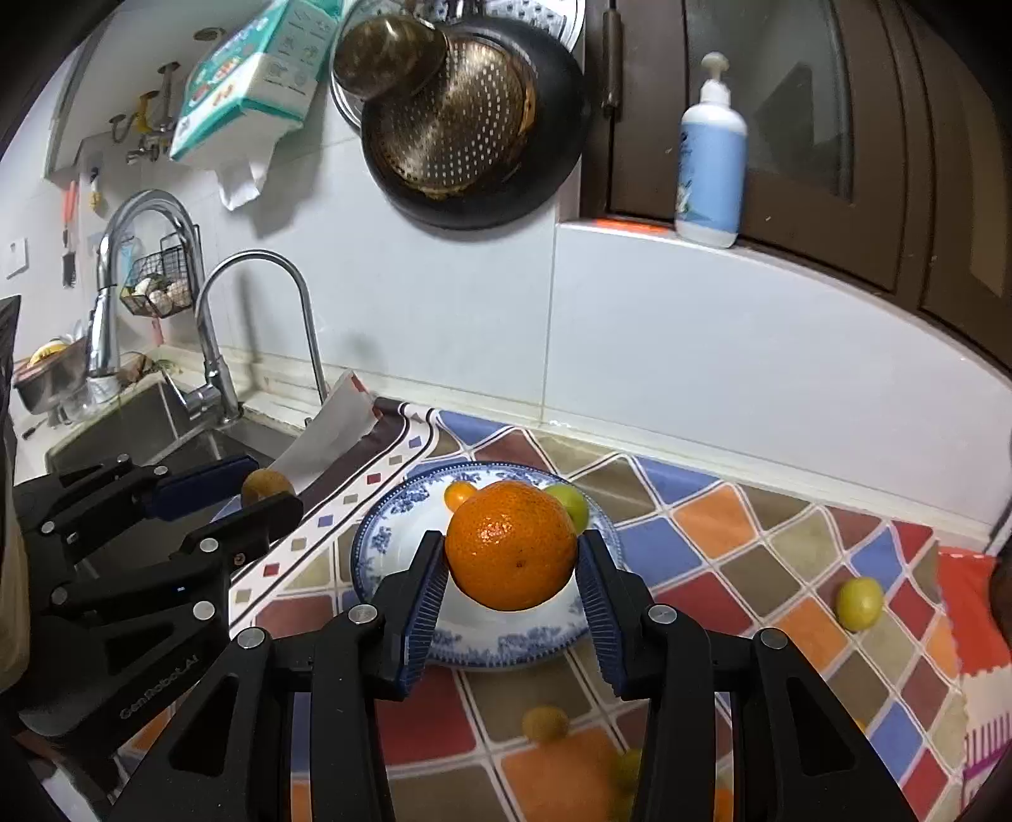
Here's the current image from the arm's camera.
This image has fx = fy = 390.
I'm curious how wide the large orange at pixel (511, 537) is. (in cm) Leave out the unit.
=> 4
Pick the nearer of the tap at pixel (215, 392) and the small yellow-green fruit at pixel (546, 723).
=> small yellow-green fruit
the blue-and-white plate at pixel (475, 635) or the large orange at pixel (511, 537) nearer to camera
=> large orange
